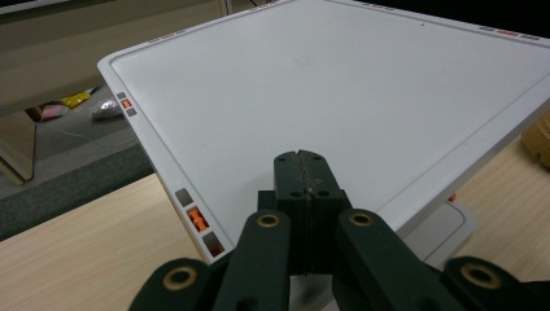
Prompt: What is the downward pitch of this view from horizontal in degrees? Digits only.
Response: 43

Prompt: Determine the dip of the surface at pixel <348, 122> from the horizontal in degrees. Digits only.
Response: 1

